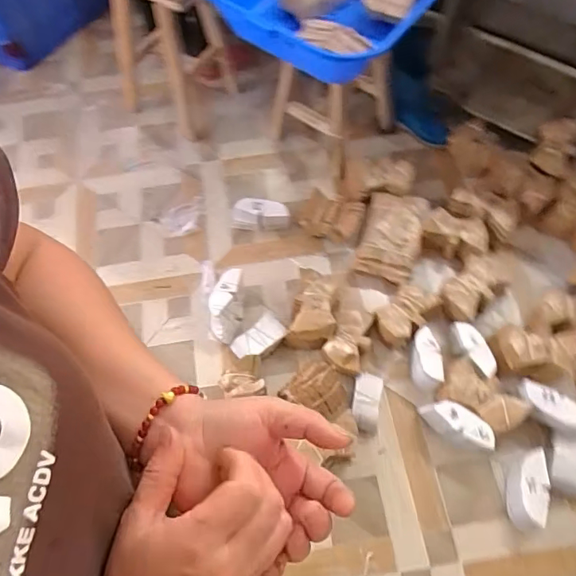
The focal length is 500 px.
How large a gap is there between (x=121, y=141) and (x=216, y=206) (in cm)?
50.1

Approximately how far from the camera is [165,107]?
1.836m

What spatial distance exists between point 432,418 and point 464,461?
0.458ft

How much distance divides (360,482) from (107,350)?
106.7 centimetres

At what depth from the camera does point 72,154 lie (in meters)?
1.863

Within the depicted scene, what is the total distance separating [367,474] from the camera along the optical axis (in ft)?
4.206

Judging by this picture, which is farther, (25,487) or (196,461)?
(196,461)

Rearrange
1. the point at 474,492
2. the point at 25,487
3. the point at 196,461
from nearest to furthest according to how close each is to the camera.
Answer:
the point at 25,487 → the point at 196,461 → the point at 474,492

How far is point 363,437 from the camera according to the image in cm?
130.7

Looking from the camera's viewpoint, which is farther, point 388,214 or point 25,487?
point 388,214

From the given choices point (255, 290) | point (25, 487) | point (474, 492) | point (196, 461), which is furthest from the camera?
point (255, 290)

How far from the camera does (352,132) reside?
6.048 feet

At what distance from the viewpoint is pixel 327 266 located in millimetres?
1558

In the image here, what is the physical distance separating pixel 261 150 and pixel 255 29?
0.632m

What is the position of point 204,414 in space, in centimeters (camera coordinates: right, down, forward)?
(-5.5, 8.4, 32.9)

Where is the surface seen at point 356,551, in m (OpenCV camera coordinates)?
(0.160, 0.618, 1.189)

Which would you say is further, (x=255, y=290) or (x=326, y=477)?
(x=255, y=290)

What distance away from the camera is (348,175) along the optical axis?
165.6 centimetres

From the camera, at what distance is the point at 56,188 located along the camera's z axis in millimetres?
1607

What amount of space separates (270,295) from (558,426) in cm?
80.2

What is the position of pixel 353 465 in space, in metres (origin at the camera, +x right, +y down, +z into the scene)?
(0.167, 0.455, 1.295)

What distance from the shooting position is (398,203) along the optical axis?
155.1cm

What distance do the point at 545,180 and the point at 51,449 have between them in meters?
1.712
